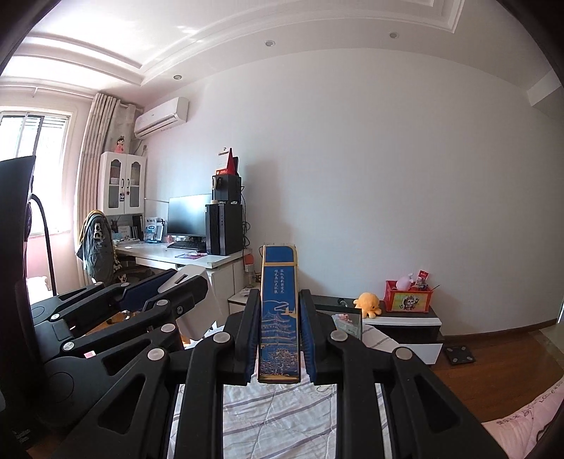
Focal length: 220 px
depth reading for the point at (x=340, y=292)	5.3 ft
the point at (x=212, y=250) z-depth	5.0 ft
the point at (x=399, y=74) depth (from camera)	4.0 ft
